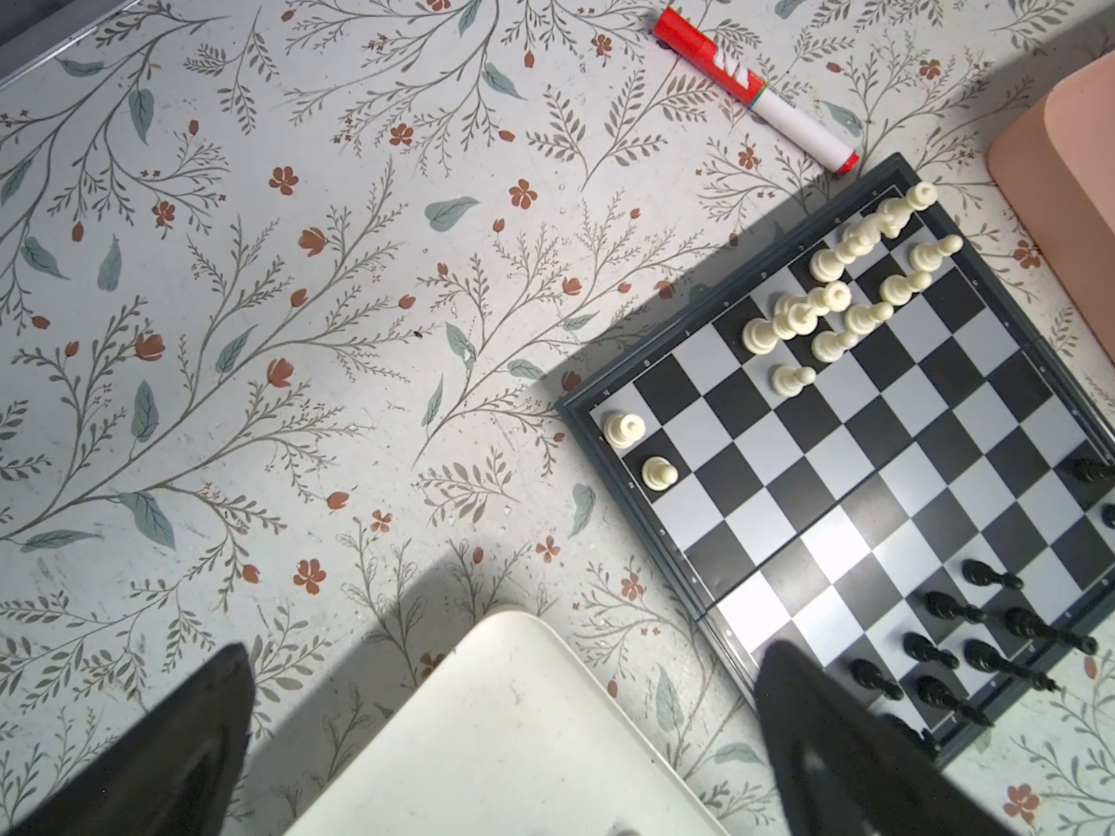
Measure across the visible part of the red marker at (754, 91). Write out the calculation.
Real size ≈ 14.3 cm
Opposite edges: (661, 19), (853, 168)
Size in pixels = sqrt((853 - 661)^2 + (168 - 19)^2) = 243 px
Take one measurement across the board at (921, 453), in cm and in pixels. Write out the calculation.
Real size ≈ 24.6 cm
Opposite edges: (699, 621), (1055, 353)
Size in pixels = sqrt((1055 - 699)^2 + (621 - 353)^2) = 446 px
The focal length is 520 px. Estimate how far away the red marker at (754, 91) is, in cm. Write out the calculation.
Distance from the camera = focal length * real size / size in pixels = 520 * 14.3 / 243 = 30.6 cm
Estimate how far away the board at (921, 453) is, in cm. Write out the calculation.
Distance from the camera = focal length * real size / size in pixels = 520 * 24.6 / 446 = 28.7 cm
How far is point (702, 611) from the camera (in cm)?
26.0
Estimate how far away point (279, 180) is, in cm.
30.6
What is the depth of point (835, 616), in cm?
26.4
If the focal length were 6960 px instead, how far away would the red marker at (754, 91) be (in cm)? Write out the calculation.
Distance from the camera = focal length * real size / size in pixels = 6960 * 14.3 / 243 = 409.6 cm
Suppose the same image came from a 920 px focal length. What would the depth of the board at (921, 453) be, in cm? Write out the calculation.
Distance from the camera = focal length * real size / size in pixels = 920 * 24.6 / 446 = 50.7 cm
